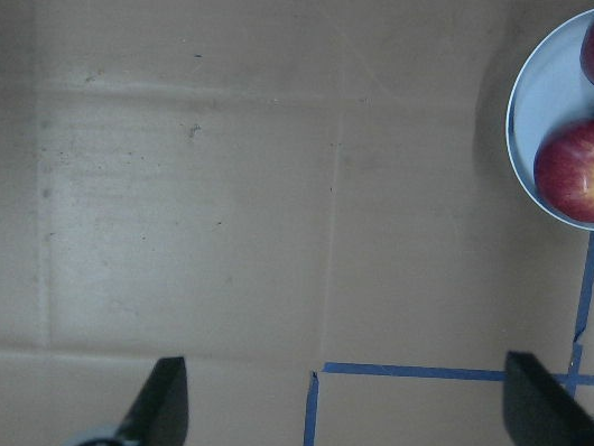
[request] To push the apple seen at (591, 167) toward the gripper, which side of it should your hand go on, right or left, as seen from the camera?
[reply] right
[request] If someone wants to set a spoon beside the apple on the side opposite the gripper, which side, left or right, in the camera's view should they use?
[reply] right
